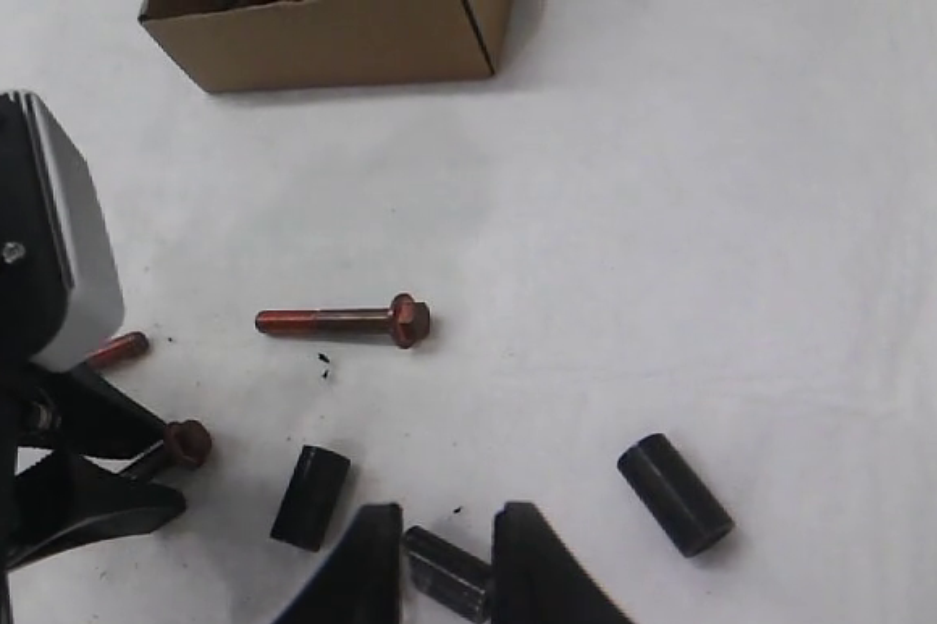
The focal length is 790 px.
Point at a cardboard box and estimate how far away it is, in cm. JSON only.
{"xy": [323, 36], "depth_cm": 32.2}
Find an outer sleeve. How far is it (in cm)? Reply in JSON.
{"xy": [676, 497], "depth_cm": 23.0}
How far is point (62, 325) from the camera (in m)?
0.168
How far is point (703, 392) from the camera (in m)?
0.252
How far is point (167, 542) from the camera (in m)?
0.294
